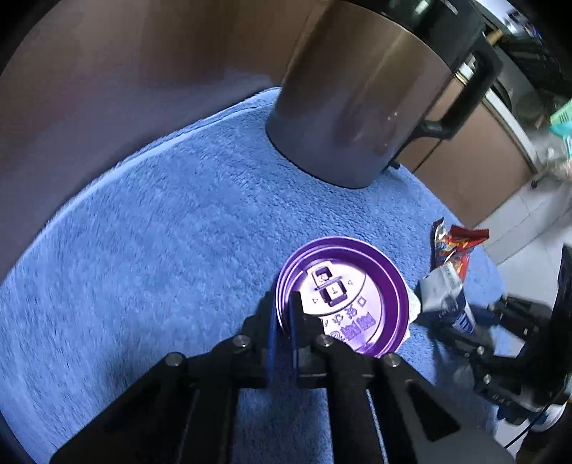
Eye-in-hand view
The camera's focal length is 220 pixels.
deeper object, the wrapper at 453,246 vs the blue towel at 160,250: The wrapper
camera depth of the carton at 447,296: 5.2 inches
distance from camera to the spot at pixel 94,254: 4.0 inches
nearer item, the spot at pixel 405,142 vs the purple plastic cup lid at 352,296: The purple plastic cup lid at 352,296
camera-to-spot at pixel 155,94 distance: 5.0 inches
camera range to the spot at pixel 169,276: 4.5 inches
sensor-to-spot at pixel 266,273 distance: 5.4 inches
